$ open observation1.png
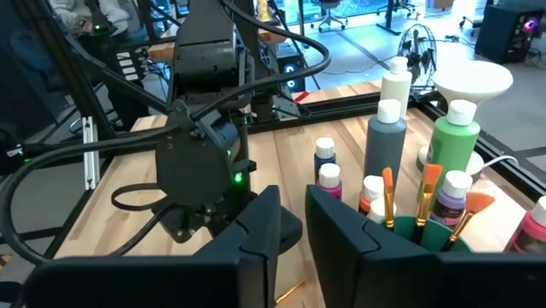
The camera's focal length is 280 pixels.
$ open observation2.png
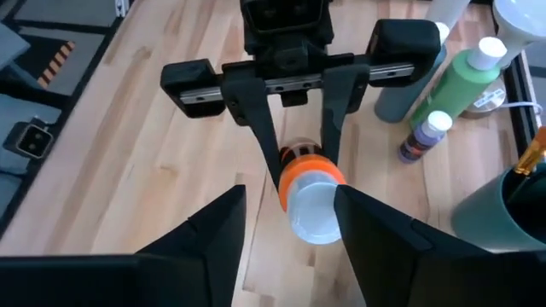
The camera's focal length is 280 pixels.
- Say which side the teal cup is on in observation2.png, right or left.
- Right.
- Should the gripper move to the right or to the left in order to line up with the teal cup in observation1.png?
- Right.
